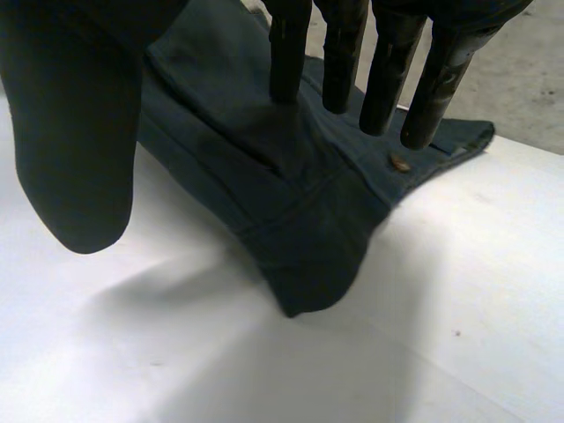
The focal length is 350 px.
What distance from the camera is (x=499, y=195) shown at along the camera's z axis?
0.941 feet

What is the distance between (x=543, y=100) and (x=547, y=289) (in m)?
0.459

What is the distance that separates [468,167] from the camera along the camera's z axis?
0.337 meters

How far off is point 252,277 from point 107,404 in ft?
0.226

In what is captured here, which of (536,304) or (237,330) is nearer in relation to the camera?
(237,330)

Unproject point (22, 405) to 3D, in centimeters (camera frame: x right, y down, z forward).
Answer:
(-7.1, 5.5, 9.6)

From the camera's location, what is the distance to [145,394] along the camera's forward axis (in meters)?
0.102

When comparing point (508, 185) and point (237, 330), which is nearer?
point (237, 330)

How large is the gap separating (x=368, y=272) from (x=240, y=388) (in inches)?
3.31

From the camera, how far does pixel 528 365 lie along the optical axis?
0.133 meters

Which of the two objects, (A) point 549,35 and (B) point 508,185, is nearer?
(B) point 508,185

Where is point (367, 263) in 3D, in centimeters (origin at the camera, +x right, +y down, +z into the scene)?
(4.4, 2.7, 17.2)

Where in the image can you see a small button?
(401,162)

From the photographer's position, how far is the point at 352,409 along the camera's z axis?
10.6 centimetres

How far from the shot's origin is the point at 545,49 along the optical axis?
48.7 centimetres

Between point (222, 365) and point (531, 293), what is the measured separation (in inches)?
6.15

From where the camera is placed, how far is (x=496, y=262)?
191 mm

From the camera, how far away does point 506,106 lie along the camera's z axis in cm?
53.4
